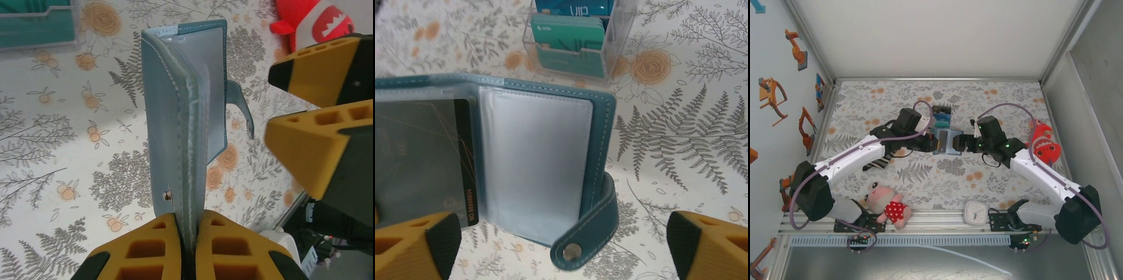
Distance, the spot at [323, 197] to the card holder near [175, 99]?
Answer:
I'd say 8.5cm.
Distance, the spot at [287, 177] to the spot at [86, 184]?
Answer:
I'd say 33.7cm.
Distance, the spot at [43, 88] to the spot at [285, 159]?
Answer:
I'd say 22.1cm.
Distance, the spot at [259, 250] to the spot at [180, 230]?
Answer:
I'd say 2.5cm.
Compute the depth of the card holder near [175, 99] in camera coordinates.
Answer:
I'd say 6.3cm.
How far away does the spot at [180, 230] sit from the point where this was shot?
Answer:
7.5cm, roughly.
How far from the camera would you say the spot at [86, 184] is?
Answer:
Depth: 22.9cm.
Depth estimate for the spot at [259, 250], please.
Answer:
Maybe 6.2cm.
